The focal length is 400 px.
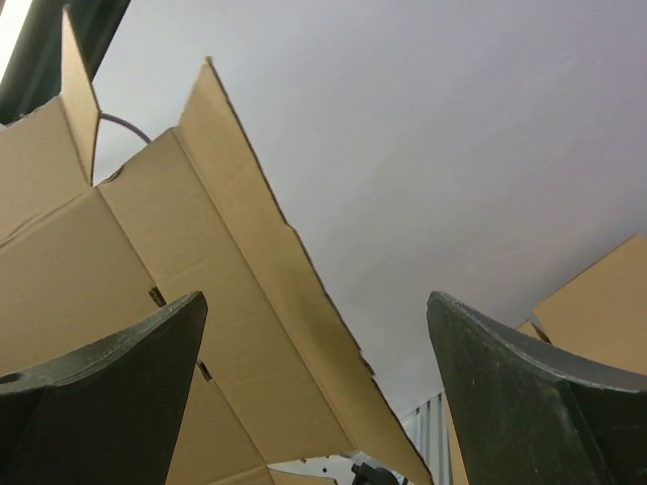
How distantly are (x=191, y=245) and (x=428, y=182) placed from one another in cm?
53.4

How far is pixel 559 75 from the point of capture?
56.5 centimetres

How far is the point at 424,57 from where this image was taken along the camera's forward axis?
60.3 cm

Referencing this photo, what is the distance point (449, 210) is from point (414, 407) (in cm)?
42.2

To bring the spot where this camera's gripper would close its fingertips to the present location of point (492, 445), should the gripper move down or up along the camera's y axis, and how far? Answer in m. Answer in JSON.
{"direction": "down", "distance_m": 0.027}

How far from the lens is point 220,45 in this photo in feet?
2.221

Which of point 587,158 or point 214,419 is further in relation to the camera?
point 587,158

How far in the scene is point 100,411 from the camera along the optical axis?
7.7cm

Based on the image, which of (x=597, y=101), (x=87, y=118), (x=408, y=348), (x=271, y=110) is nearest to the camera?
(x=87, y=118)

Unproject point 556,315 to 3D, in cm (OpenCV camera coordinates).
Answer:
(34.4, 10.6, 57.3)

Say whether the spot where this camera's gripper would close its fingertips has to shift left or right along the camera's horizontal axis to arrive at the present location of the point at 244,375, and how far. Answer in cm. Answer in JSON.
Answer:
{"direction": "left", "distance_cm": 3.9}

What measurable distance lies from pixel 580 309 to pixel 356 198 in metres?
0.379

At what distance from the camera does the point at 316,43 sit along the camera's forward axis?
63.6 centimetres

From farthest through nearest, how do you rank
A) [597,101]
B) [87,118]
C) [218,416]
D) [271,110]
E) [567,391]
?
[271,110] > [597,101] > [218,416] > [87,118] > [567,391]

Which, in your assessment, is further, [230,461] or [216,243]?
[230,461]

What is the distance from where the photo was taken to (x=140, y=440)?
0.093 metres

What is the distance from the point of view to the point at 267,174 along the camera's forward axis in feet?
2.398

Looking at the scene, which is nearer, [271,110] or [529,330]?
[529,330]

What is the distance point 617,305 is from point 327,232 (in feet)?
1.471

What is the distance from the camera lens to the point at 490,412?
9.4 cm

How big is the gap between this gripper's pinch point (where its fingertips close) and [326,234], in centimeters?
59.2

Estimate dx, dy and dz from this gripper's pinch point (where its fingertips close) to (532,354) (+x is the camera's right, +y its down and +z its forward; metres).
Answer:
(0.047, 0.003, -0.064)

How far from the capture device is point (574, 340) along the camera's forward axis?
508 mm

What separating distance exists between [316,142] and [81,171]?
0.513 metres

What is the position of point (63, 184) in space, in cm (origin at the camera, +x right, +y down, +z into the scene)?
(-13.9, -3.2, 21.0)

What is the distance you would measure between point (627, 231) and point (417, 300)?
1.137 ft

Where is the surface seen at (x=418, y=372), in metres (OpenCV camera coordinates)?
(0.192, 0.257, 0.785)
